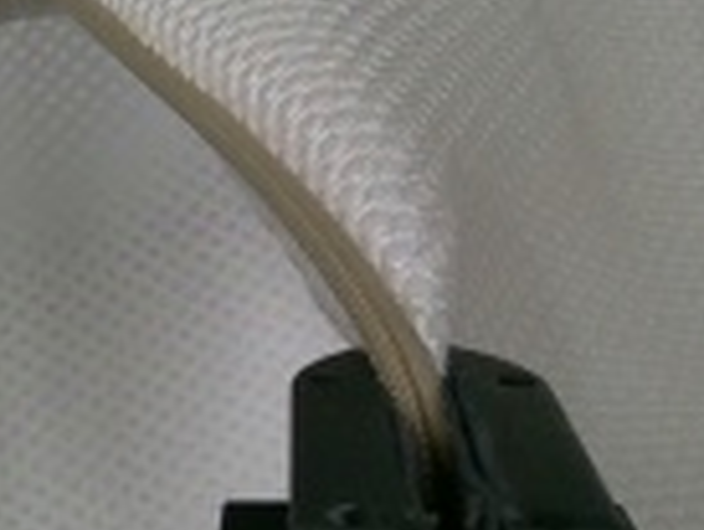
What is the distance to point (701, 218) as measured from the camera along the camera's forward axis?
21.8cm

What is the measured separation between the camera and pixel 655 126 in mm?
227

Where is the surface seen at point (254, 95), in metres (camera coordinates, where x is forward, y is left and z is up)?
(0.156, 0.014, 0.023)

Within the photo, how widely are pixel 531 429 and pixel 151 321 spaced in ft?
0.32

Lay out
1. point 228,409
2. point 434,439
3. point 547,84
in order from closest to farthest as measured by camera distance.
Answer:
1. point 434,439
2. point 228,409
3. point 547,84

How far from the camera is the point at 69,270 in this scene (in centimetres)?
18.0

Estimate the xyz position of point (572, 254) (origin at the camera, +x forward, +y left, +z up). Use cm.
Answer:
(21.0, -4.1, 0.2)

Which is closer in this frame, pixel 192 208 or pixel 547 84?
pixel 192 208

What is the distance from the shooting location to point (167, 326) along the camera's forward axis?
6.86 inches

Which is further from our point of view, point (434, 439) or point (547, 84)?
point (547, 84)

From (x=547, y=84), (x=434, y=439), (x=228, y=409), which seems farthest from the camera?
(x=547, y=84)

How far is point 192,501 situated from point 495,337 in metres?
0.06

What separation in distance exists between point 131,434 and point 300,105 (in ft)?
0.20

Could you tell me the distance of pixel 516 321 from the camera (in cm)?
19.9

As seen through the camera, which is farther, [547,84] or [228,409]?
[547,84]

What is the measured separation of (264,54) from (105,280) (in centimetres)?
4.6

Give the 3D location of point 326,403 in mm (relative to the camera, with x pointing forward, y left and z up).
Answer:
(96, 2, -12)

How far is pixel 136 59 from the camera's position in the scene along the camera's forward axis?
0.571 ft

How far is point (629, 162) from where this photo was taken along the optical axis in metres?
0.22

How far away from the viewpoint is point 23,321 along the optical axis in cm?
17.9

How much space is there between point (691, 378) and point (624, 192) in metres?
0.04

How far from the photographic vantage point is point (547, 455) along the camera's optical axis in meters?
0.09
